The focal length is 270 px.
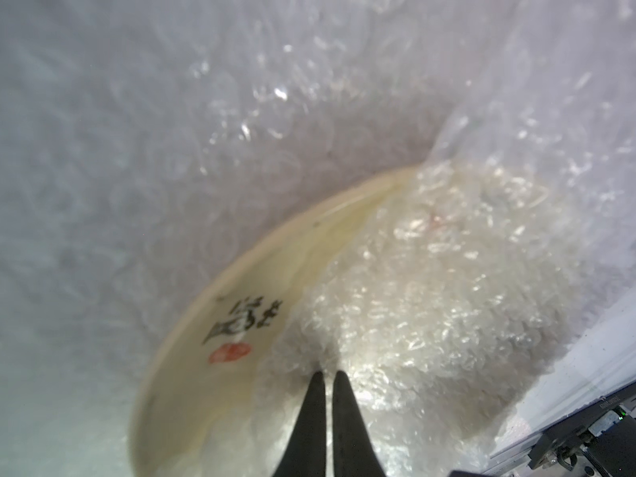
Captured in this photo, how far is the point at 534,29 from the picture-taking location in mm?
57

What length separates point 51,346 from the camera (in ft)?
0.22

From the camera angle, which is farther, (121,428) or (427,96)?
(121,428)

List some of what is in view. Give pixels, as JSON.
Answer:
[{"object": "wrap", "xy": [432, 289]}, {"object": "pale cream plate", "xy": [212, 330]}]

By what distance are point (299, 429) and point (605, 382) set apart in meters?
0.36

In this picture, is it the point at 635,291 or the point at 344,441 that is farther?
the point at 635,291

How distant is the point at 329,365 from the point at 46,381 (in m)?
0.08

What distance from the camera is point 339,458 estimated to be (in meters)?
0.06

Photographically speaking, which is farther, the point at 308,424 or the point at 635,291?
the point at 635,291

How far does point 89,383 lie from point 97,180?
0.183 ft

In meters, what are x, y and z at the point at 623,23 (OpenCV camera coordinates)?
(0.076, -0.050, 0.060)

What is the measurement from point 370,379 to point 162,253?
8.9cm

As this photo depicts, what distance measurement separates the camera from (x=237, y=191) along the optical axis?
60 mm

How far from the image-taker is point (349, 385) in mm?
85

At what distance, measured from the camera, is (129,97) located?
0.05 metres

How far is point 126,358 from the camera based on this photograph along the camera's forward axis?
0.248ft

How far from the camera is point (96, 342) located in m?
0.07

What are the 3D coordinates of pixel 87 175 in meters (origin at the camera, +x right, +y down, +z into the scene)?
(-0.043, -0.011, 0.052)
